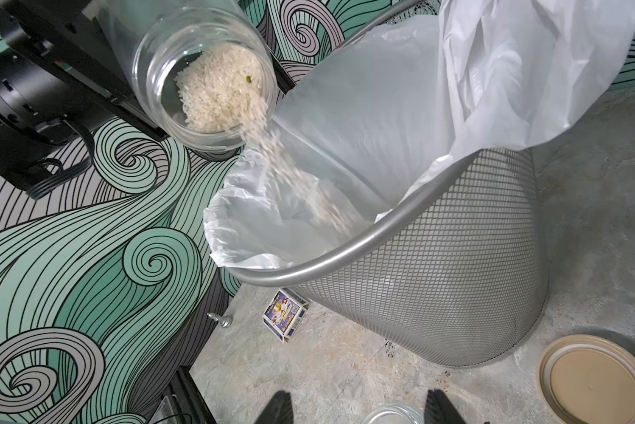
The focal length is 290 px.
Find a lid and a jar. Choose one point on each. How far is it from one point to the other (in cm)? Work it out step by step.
Lid: at (597, 389), depth ≈ 26.2 cm
Jar: at (161, 28), depth ≈ 16.2 cm
Offset across the image ≈ 40.9 cm
Depth offset = 26.2 − 16.2 = 10.0 cm
Total distance = √(offset across the image² + depth offset²) = √(40.9² + 10.0²) = 42.1 cm
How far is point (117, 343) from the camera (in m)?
0.662
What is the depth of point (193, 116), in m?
0.183
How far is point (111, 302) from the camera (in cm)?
64.1
